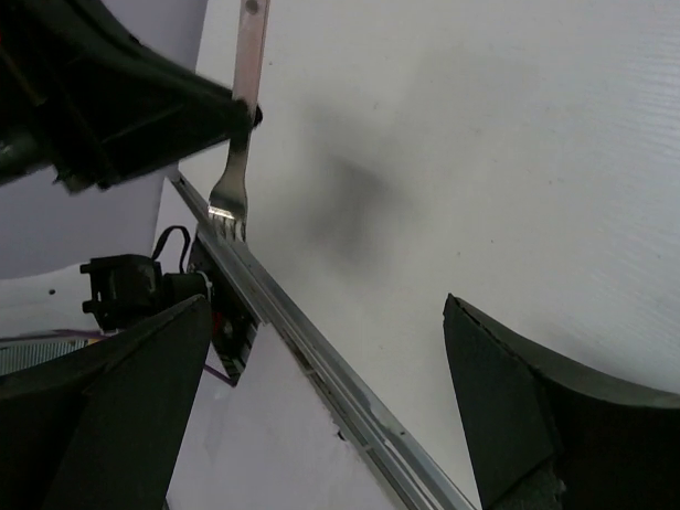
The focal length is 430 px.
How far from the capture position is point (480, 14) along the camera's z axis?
0.891 feet

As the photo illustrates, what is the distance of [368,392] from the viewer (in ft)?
1.156

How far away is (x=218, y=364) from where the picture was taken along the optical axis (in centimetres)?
56.3

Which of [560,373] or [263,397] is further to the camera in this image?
[263,397]

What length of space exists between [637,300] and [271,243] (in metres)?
0.354

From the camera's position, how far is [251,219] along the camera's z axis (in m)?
0.518

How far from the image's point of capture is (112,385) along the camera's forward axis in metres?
0.086

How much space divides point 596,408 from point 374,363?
0.290 meters

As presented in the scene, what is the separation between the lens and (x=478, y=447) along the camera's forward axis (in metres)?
0.112

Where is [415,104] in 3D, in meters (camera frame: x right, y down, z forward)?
(0.055, -0.110, 0.314)

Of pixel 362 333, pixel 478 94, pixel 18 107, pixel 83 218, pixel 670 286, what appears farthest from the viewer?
pixel 83 218

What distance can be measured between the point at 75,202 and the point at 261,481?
21.94 inches

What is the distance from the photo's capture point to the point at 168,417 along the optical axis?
113 millimetres

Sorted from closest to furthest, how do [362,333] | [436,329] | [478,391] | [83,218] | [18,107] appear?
[478,391] < [18,107] < [436,329] < [362,333] < [83,218]

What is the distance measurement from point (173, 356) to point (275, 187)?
37.2 cm

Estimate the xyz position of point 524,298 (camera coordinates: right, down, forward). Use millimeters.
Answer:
(106, 25, 245)

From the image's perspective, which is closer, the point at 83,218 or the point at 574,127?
the point at 574,127

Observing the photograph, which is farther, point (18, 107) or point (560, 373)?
point (18, 107)

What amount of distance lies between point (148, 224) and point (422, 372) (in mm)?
672

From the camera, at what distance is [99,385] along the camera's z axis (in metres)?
0.082

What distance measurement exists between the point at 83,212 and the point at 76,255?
8.3cm

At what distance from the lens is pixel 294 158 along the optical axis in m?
0.443

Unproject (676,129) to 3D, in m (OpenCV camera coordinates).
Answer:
(0.151, -0.056, 0.190)
